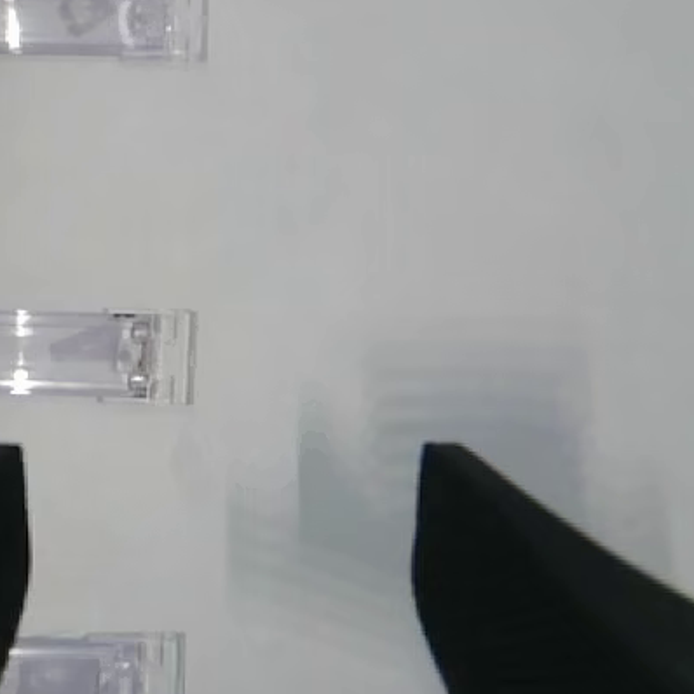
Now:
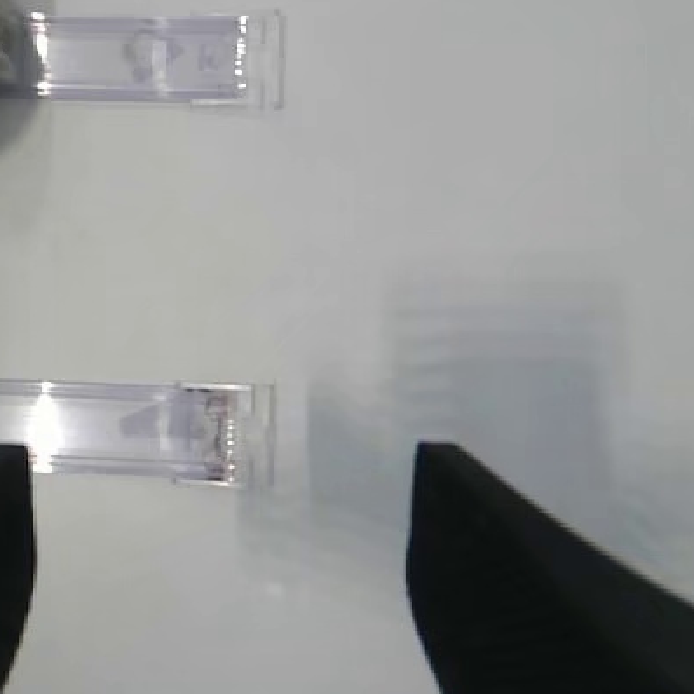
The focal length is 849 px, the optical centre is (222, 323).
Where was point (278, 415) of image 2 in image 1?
[198, 341]
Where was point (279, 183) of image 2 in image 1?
[202, 131]
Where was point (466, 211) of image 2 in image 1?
[371, 157]
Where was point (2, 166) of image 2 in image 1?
out of view
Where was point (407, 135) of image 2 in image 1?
[318, 88]
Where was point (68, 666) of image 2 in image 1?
out of view
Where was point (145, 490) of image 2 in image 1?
[74, 410]
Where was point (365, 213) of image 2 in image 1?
[280, 158]
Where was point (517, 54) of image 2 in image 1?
[417, 18]
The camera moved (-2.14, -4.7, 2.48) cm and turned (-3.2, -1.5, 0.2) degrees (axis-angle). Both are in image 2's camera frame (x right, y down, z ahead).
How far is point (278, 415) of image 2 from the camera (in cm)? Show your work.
In image 1: (198, 341)
Lens distortion: small
Without the rotation = (198, 341) rotated by (3.2, 1.5, -0.2) degrees = (220, 294)
Shift in y = 294 - 415 = -121 px
Pixels from centre = 294 - 323 = -29 px
Depth = (focal length * move down - pixels from centre * move ahead) / shift = (849 * (-4.7) - (-29) * 2.48) / (-121) = (-3990.3 - (-71.92)) / (-121) = -3918.38 / (-121) = 32.4 cm
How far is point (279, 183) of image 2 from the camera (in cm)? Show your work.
In image 1: (202, 131)
Lens distortion: small
Without the rotation = (202, 131) rotated by (3.2, 1.5, -0.2) degrees = (223, 81)
Shift in y = 81 - 183 = -102 px
Pixels from centre = 81 - 323 = -242 px
Depth = (focal length * move down - pixels from centre * move ahead) / shift = (849 * (-4.7) - (-242) * 2.48) / (-102) = (-3990.3 - (-600.16)) / (-102) = -3390.14 / (-102) = 33.2 cm
